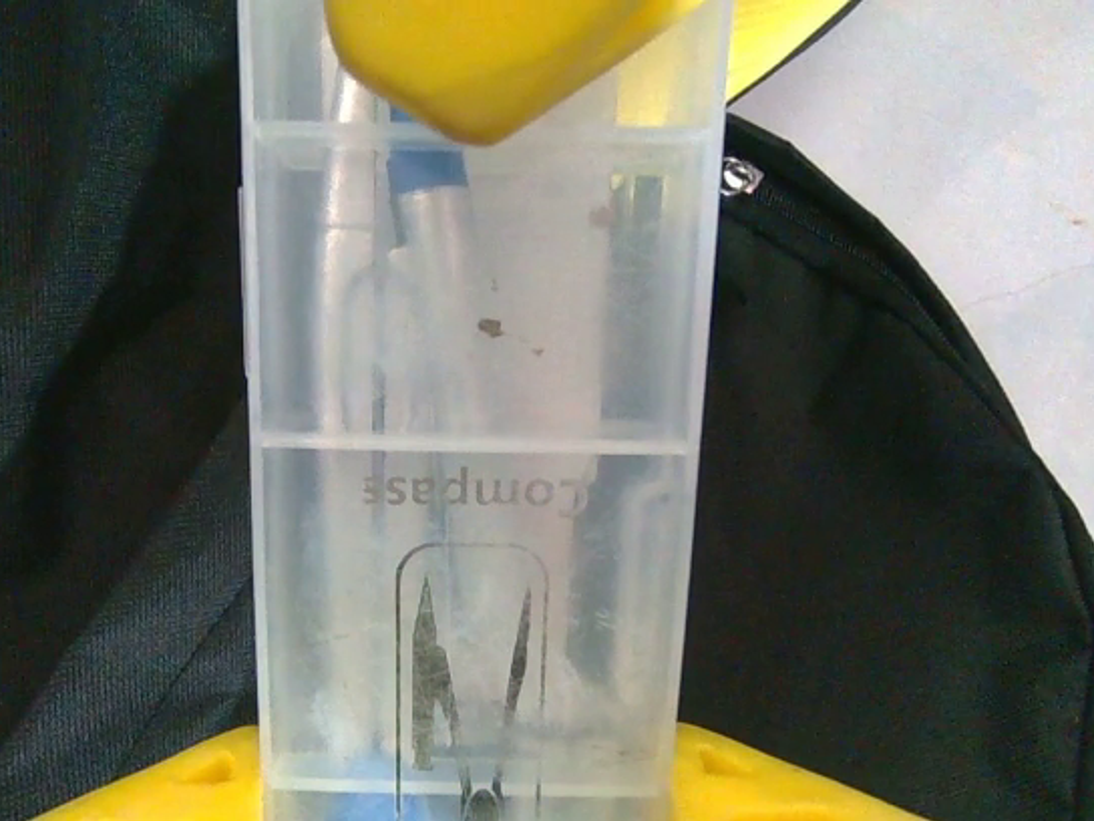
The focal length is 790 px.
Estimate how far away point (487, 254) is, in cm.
6.7
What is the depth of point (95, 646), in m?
0.150
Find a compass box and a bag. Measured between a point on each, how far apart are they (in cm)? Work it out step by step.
Compass box: pixel (473, 504), depth ≈ 6.9 cm
Bag: pixel (31, 403), depth ≈ 16.8 cm
Difference across the image ≈ 9.4 cm
Depth difference = 16.8 − 6.9 = 9.9 cm
Distance = √(difference across the image² + depth difference²) = √(9.4² + 9.9²) = 13.7 cm
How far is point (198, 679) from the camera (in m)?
0.163
